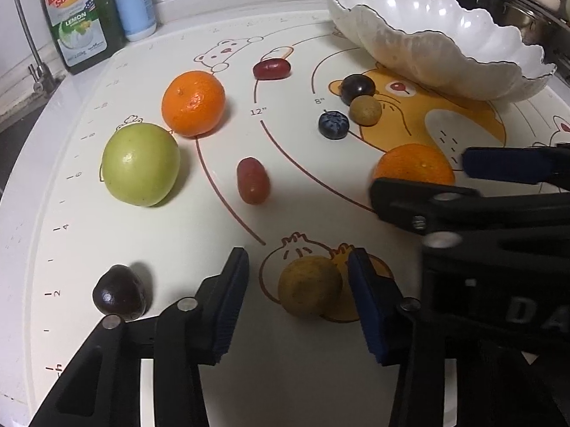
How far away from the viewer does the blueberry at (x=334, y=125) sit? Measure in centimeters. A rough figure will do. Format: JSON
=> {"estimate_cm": 17}
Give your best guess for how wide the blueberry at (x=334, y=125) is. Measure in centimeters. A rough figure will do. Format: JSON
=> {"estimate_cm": 2}
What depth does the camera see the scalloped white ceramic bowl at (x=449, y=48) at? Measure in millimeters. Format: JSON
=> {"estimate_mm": 152}
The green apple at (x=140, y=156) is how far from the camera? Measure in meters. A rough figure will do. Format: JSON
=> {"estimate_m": 0.12}
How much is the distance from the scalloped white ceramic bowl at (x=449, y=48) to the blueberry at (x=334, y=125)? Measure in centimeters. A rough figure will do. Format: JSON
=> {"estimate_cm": 11}
